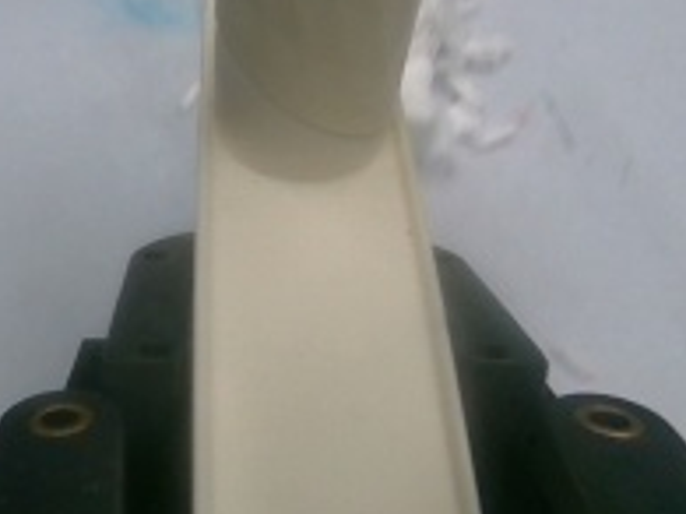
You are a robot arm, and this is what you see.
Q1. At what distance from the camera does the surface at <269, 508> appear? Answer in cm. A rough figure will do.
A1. 7 centimeters, roughly.

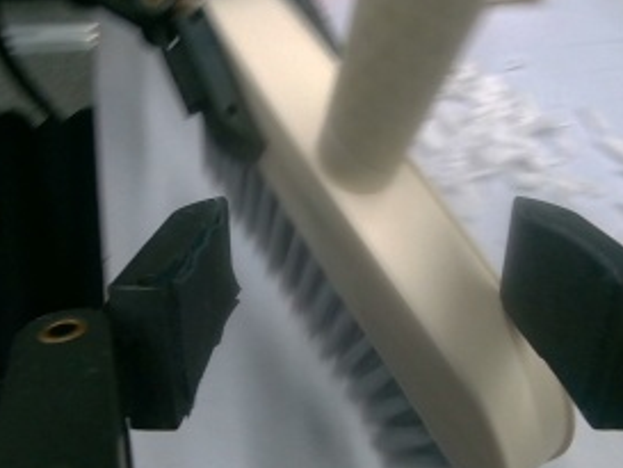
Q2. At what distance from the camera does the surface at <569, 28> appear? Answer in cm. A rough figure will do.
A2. 38 centimeters, roughly.

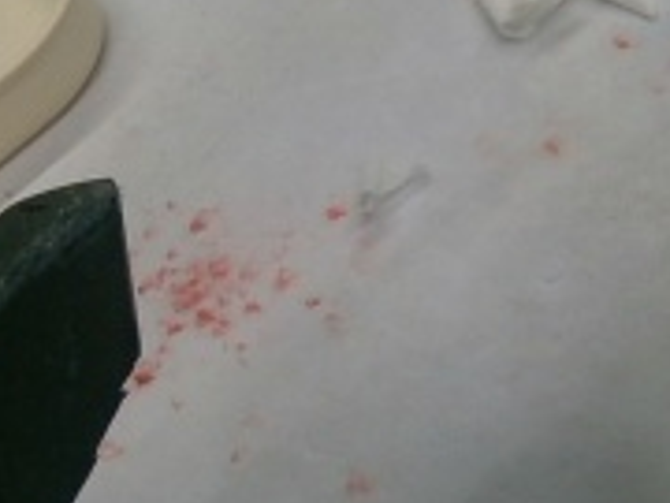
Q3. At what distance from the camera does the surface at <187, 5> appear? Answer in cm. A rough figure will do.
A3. 23 centimeters, roughly.

